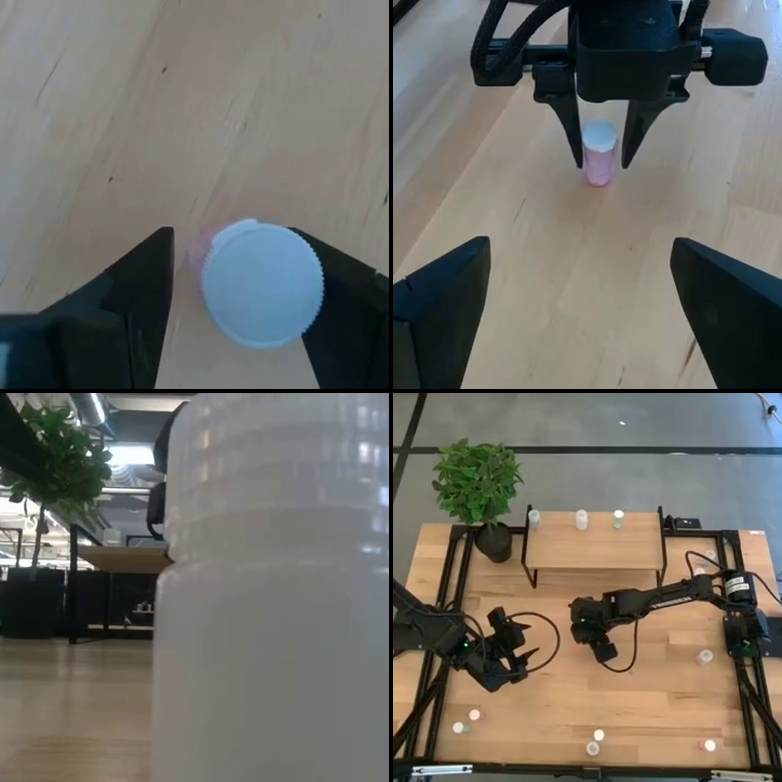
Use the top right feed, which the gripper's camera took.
How far across, left or right, is the upright pink bottle located at (599, 154) from the jaws? Use inches.
Answer: right by 1.1 inches
What's the along-axis gap between the gripper tips and the upright pink bottle located at (599, 154)? Use inches.
Answer: approx. 6.6 inches
